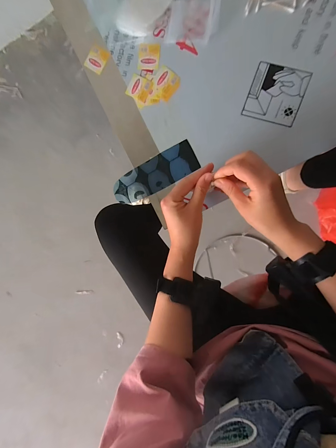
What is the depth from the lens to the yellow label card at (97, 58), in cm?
41.3
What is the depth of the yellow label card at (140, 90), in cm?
40.8
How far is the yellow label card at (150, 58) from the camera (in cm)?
40.2
